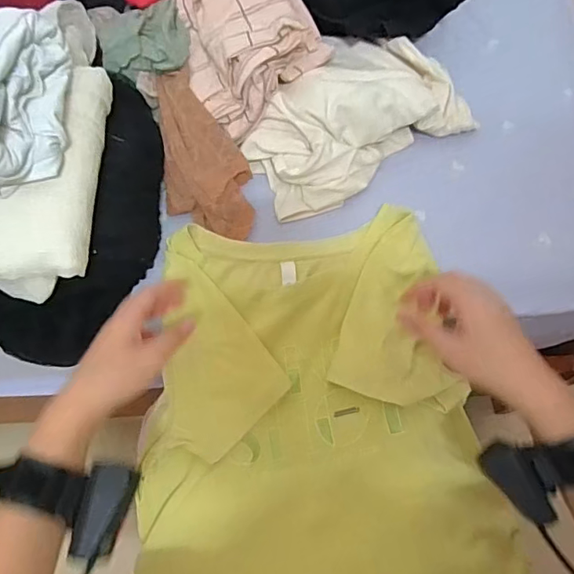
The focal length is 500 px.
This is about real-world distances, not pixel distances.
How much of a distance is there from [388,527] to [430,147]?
0.43 m

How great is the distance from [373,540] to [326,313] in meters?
0.23

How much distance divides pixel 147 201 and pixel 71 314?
0.471ft

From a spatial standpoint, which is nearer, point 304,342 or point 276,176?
point 304,342

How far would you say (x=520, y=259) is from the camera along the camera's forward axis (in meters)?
0.58

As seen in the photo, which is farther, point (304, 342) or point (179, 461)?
point (304, 342)

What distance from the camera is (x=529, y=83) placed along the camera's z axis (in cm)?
66.6

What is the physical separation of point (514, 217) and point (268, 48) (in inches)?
12.92

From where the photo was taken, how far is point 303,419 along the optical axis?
50.5 cm

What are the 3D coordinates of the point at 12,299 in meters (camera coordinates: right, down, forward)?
(-0.265, 0.014, 0.473)

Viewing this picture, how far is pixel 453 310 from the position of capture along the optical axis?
1.395 ft

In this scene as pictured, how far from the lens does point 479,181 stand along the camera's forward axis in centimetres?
60.5

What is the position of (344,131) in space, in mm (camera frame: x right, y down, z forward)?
(64, -172, 583)

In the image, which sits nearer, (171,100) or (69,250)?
(69,250)

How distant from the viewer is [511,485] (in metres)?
0.39

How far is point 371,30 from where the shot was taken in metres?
0.61

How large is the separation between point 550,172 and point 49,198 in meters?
0.54

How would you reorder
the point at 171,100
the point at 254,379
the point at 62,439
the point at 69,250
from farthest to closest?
the point at 171,100
the point at 254,379
the point at 69,250
the point at 62,439

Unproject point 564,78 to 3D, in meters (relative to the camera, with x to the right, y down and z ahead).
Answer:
(0.352, -0.260, 0.675)

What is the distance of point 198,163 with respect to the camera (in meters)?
0.57

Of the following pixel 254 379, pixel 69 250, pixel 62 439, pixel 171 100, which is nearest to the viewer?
pixel 62 439

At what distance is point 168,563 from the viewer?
43.6 centimetres

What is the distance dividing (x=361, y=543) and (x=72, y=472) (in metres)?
0.27
